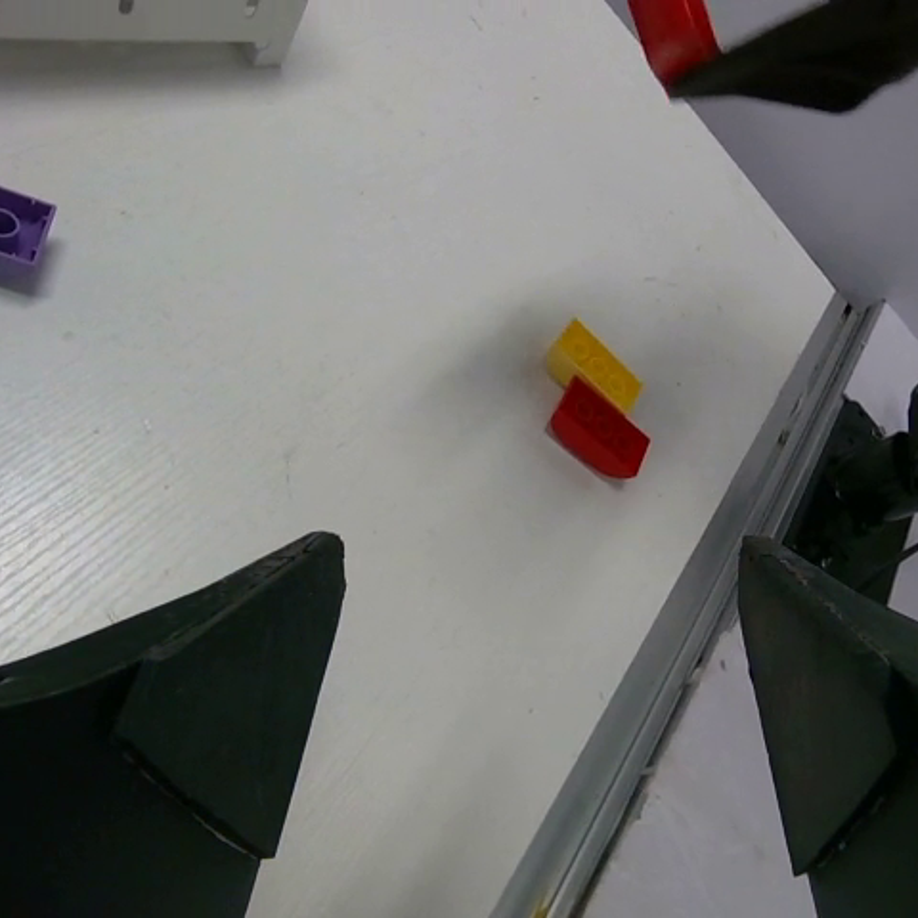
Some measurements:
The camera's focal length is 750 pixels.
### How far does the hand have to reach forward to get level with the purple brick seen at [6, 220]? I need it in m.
Approx. 0.182 m.

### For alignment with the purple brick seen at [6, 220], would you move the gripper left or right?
Left.

